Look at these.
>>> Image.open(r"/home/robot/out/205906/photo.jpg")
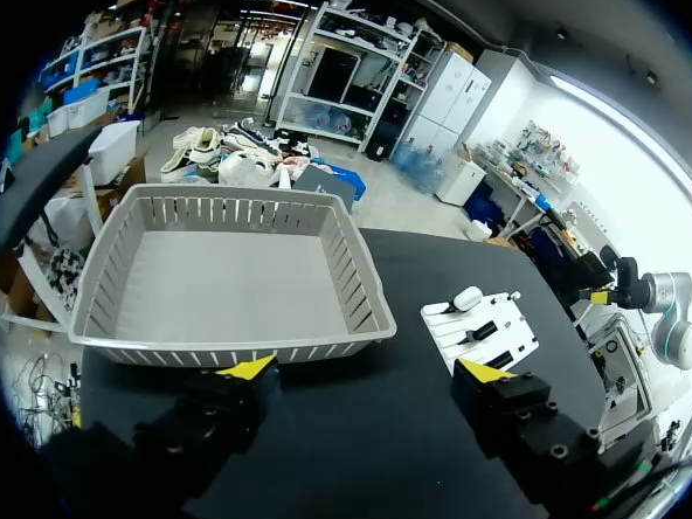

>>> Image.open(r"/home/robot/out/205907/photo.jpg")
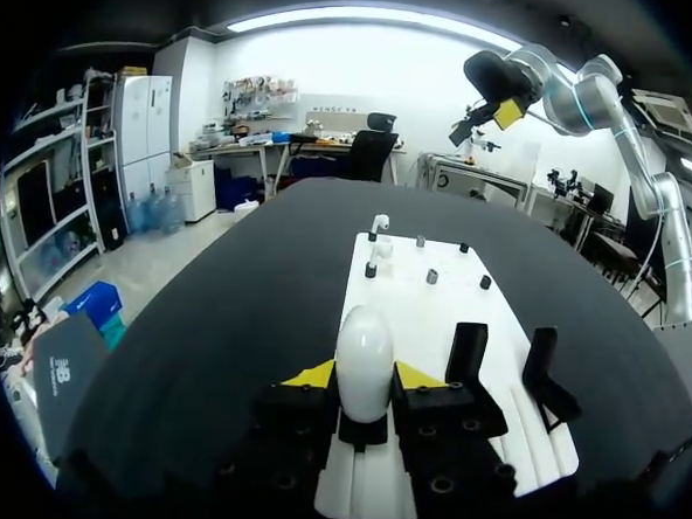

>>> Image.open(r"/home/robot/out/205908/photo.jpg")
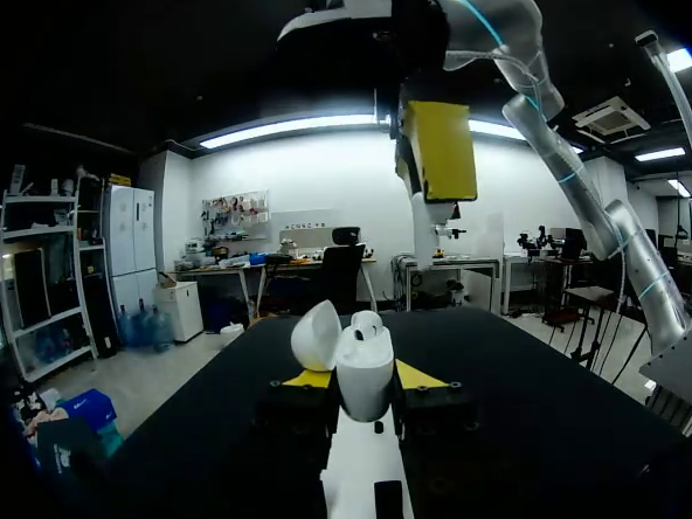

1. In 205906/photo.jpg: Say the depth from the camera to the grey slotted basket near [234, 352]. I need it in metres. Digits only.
0.177
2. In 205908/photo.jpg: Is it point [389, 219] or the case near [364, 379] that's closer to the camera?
case near [364, 379]
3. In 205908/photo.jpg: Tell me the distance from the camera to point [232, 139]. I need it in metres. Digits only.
2.778
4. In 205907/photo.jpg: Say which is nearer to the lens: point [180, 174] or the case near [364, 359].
case near [364, 359]
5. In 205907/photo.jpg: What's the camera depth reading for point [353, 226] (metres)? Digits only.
0.365
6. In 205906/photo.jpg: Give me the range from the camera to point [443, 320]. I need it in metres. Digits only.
0.370
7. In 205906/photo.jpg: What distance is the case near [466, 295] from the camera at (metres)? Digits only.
0.360
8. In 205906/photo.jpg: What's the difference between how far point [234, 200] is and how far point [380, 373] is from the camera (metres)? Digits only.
0.050
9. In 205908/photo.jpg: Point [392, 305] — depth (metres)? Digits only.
3.247
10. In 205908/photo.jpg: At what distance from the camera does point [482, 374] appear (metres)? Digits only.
0.326
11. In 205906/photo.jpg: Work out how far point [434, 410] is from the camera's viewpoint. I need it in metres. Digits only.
0.259
